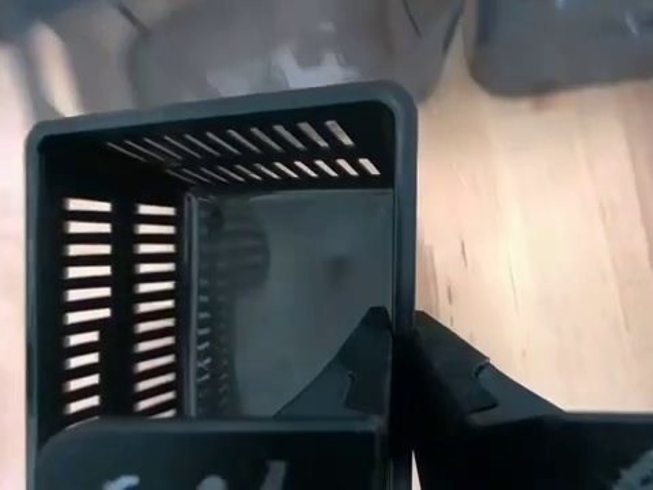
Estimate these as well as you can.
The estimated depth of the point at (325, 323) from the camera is 15.4 cm.
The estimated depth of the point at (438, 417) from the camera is 7.1 cm.
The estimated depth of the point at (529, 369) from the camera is 21.2 cm.
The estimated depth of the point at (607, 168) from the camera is 22.2 cm.
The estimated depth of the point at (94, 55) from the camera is 30.2 cm.
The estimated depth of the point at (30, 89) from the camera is 31.1 cm.
